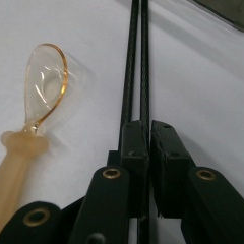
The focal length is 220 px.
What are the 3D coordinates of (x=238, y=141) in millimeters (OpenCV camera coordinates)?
(58, 10, 110)

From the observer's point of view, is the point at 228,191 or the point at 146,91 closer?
the point at 228,191

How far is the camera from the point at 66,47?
0.14 m

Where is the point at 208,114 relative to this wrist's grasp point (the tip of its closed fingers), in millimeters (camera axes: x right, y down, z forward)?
(36, -11, 4)

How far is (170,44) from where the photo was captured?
5.35 inches

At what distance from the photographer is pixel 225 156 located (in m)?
0.11

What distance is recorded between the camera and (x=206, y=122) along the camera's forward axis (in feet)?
0.38

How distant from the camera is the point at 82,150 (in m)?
0.12

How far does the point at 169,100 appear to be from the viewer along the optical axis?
0.12 m

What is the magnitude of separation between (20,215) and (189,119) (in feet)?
0.29

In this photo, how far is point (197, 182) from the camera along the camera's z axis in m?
0.06

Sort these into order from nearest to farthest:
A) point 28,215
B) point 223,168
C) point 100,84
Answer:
point 28,215 → point 223,168 → point 100,84

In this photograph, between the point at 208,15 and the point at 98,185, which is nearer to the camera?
the point at 98,185

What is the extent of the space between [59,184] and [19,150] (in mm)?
26

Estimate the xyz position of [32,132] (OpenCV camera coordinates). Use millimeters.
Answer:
(-46, 6, 115)

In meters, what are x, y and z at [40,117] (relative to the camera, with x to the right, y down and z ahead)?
(-0.045, -0.003, 0.123)

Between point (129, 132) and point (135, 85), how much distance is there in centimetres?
4.4

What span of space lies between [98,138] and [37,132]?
1.31 inches

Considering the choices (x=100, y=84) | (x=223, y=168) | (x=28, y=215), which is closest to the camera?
(x=28, y=215)

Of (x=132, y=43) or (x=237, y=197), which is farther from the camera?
(x=132, y=43)

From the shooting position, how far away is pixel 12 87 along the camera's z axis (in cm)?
13.5

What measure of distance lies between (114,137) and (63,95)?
1.58 inches

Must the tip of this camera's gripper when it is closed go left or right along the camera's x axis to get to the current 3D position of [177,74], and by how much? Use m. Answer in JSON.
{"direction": "right", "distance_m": 0.022}

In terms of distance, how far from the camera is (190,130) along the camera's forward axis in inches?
4.50

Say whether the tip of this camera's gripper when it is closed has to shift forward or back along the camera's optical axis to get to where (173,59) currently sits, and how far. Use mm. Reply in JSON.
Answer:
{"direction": "forward", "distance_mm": 19}

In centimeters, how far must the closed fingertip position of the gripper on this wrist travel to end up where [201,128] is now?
3.2

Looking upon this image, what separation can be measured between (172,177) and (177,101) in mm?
59
